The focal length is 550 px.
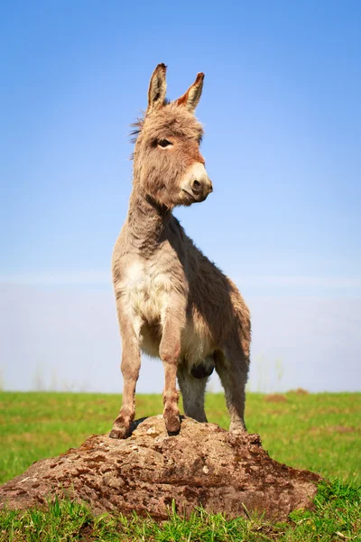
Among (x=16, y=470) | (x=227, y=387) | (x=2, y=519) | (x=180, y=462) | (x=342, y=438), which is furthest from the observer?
(x=342, y=438)

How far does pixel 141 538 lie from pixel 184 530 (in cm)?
36

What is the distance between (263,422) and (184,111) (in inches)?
459

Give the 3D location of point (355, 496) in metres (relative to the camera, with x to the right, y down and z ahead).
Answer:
(1.70, 2.19, 5.38)

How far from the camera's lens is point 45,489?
4930 millimetres

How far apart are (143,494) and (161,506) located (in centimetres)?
21

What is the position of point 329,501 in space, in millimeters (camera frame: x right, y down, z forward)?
(1412, 2180, 5238)

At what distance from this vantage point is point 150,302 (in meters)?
6.13

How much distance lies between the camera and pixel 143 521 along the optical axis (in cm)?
468

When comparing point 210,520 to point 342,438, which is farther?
point 342,438

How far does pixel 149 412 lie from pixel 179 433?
1125 cm

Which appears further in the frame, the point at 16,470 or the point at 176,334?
the point at 16,470

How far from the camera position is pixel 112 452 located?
5.47 metres

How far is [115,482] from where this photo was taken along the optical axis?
5062 millimetres

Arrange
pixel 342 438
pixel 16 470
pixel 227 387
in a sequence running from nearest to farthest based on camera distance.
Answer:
1. pixel 227 387
2. pixel 16 470
3. pixel 342 438

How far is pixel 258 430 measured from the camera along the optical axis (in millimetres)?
14977

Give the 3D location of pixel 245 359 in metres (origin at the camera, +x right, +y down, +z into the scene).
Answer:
(0.93, 1.27, 8.02)

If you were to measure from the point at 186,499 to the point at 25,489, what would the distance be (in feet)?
4.72

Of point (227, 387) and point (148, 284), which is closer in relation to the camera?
point (148, 284)

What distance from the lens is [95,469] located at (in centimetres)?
520

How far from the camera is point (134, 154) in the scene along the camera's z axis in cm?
636

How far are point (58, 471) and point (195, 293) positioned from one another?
2.90m

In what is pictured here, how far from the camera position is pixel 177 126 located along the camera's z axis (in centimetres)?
587
